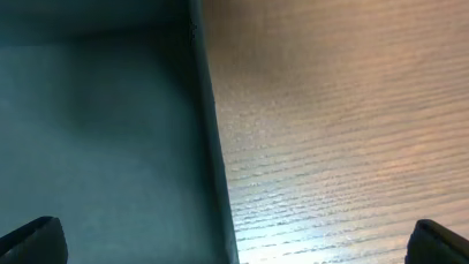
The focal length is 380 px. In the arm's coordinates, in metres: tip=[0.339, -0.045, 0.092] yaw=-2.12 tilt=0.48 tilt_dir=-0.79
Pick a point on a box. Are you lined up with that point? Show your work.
Box: at (39, 110)
Going straight down, the gripper lands at: (207, 172)
Error right in the image ≈ -0.084 m
Error up in the image ≈ 0.033 m
Image right, in the arm's axes = (cos(yaw), sin(yaw)) = (cos(-2.12), sin(-2.12)) = (-0.522, -0.853)
Image up, in the arm's axes = (-sin(yaw), cos(yaw)) = (0.853, -0.522)
Move = error right × image right + error up × image up = -0.084 × (-0.522, -0.853) + 0.033 × (0.853, -0.522) = (0.072, 0.054) m
Target = tip + move = (0.339, -0.045) + (0.072, 0.054) = (0.411, 0.009) m
Length of the move = √(0.072² + 0.054²) = 0.090 m
Lined up (within 0.02 m)? 0.090 ≥ 0.02, so no
